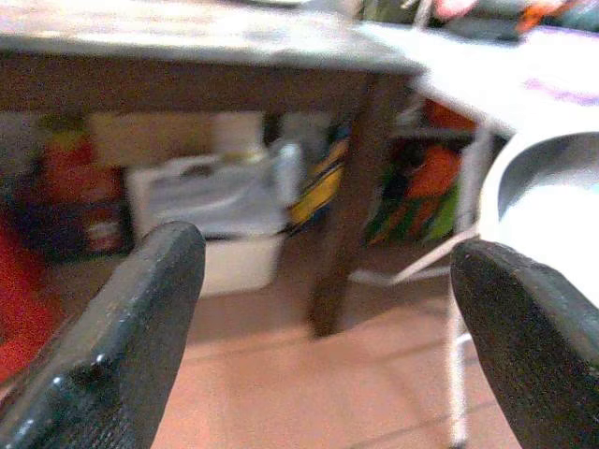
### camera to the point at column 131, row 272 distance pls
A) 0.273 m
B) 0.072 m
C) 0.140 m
B

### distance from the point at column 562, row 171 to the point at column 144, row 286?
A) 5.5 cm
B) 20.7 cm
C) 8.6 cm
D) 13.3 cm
B

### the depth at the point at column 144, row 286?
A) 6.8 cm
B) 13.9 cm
A

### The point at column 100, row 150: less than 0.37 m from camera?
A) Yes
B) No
B

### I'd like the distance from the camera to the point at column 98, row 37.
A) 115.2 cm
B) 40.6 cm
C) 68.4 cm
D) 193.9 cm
B

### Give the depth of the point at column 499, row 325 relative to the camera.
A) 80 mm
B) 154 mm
A

